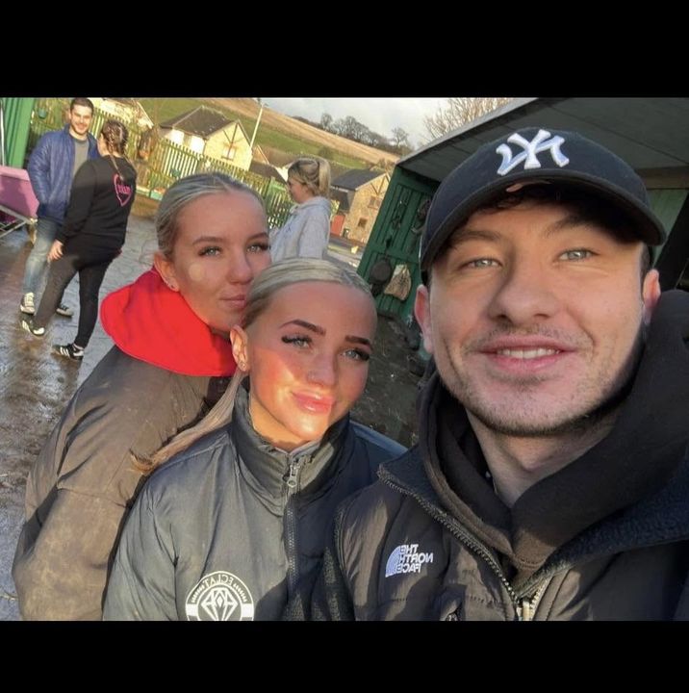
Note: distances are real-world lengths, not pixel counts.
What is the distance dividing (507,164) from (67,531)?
143 cm

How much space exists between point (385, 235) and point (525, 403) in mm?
10467

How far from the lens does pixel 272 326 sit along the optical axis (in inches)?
65.9

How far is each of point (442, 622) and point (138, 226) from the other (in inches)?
510

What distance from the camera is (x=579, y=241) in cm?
117

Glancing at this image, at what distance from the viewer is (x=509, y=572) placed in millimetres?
1121

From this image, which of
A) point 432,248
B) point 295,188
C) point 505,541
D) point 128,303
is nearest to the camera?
point 505,541

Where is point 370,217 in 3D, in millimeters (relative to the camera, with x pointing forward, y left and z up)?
(61125, -2853, 13954)

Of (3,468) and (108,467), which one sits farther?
(3,468)

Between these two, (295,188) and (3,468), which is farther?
(295,188)

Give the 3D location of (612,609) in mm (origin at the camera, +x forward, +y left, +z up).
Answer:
(987, -467, -458)

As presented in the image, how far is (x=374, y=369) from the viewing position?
8.26 m

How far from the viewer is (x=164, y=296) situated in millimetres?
1878

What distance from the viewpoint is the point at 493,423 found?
119cm

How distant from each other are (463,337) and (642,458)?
0.42m

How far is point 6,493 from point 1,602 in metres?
0.83

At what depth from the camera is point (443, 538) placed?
1.21 m

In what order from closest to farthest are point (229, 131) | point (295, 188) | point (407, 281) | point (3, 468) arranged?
point (3, 468)
point (295, 188)
point (407, 281)
point (229, 131)

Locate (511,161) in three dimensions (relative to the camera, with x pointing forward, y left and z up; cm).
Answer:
(120, -35, 39)

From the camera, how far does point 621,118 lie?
376 centimetres

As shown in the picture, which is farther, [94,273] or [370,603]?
[94,273]

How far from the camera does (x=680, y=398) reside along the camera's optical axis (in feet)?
3.42

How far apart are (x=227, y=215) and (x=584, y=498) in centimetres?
144
